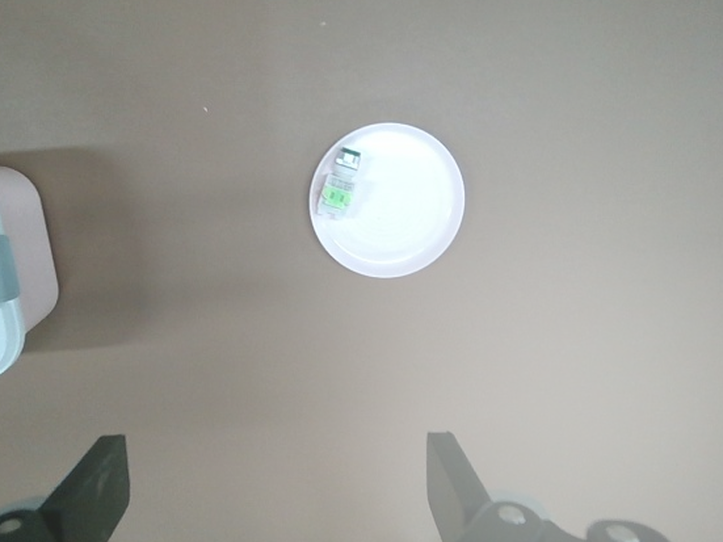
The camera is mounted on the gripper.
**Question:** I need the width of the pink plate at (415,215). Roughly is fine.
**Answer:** In reality, the pink plate at (415,215) is 189 mm wide.

